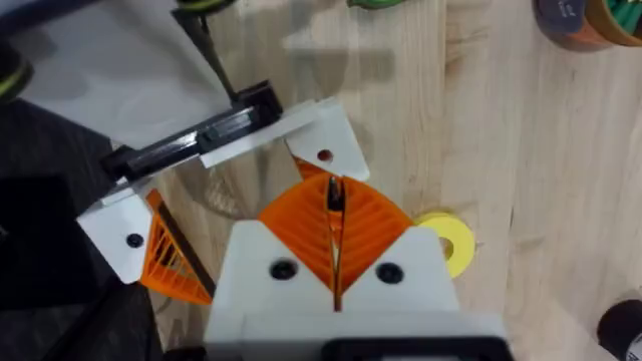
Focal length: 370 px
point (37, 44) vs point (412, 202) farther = Point (412, 202).
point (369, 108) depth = 397 mm.
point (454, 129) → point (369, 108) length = 102 mm.
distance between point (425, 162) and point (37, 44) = 374 mm.
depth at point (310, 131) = 219 mm.
